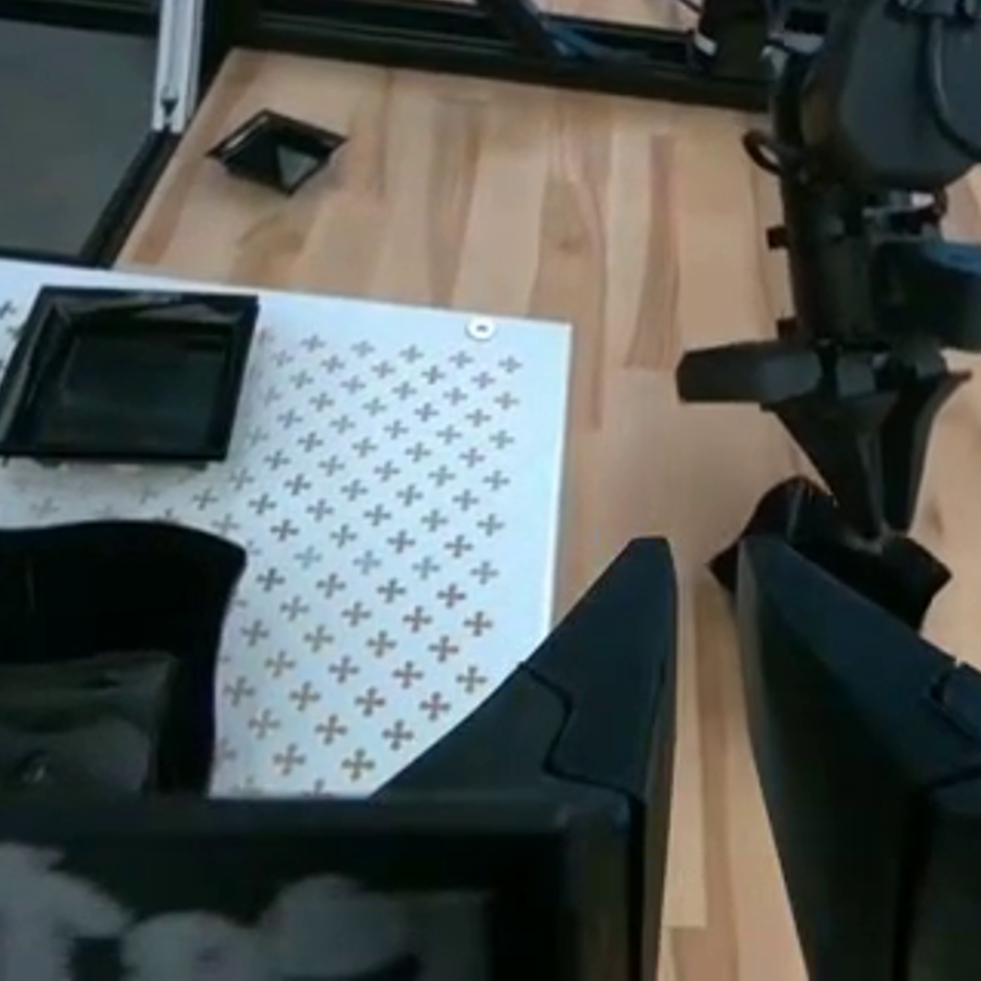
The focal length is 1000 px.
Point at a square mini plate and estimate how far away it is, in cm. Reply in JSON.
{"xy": [121, 382], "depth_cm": 28.4}
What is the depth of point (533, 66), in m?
0.73
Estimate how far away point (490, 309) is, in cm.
57.1
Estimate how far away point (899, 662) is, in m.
0.07
